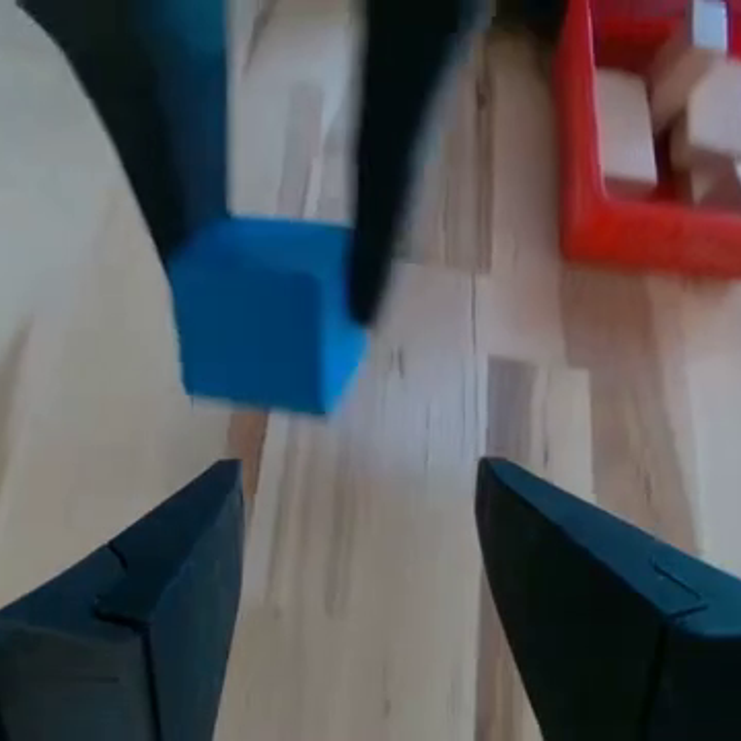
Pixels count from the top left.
Prompt: How far do I shift left or right to line up with the blue block at (x=272, y=340)?
Response: Left: 1.7 centimetres

Prompt: How far from the tips of my gripper is the plain tan wooden block at (x=692, y=50)?
Response: 29.2 centimetres

Prompt: How far back from the lens is the blue block at (x=272, y=340)?
Response: 12.1 centimetres

Prompt: How much higher or lower than the tool line is the blue block at (x=272, y=340), as seen by the wrist camera?
Response: Up: 1.8 centimetres

